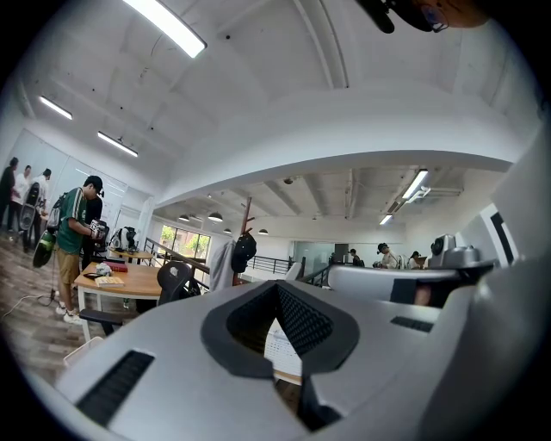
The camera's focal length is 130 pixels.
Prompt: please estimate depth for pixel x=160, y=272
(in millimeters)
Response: It's roughly 447 millimeters from the lens.

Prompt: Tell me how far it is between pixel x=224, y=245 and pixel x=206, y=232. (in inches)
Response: approx 227.0 inches

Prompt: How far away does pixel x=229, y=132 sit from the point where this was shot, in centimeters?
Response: 208.0 centimeters or so.

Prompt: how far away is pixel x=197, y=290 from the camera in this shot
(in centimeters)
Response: The depth is 44.2 centimeters.

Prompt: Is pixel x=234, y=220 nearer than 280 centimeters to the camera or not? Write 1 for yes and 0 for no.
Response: 0

